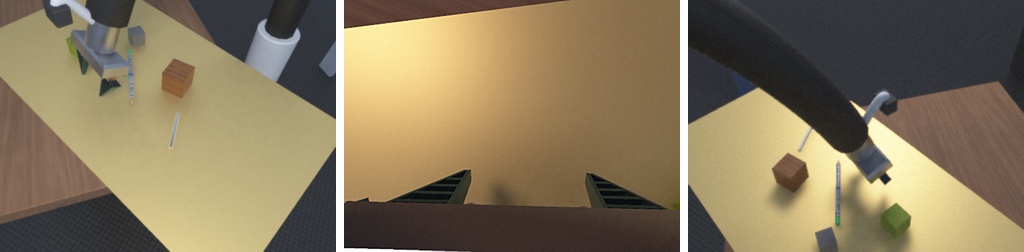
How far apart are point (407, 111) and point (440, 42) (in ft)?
0.146

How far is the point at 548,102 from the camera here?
14.9 cm

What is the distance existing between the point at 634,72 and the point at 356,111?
16.3cm

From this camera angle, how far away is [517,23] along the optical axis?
152 mm

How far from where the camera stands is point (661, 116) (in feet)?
0.476

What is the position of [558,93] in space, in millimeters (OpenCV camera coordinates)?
(27, -19, 149)

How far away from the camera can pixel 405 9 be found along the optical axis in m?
0.157

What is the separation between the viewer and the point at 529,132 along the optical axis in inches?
5.89

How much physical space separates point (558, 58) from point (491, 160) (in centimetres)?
7.1

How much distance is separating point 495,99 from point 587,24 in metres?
0.070

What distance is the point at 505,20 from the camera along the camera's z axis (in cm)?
15.3

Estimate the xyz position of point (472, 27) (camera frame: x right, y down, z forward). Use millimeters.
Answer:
(-23, -58, 154)

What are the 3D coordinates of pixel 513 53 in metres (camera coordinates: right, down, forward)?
(0.001, -0.042, 0.152)

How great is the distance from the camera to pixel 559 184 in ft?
0.484

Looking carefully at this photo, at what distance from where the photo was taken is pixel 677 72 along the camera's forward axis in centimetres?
14.5

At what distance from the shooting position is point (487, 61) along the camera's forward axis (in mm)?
152
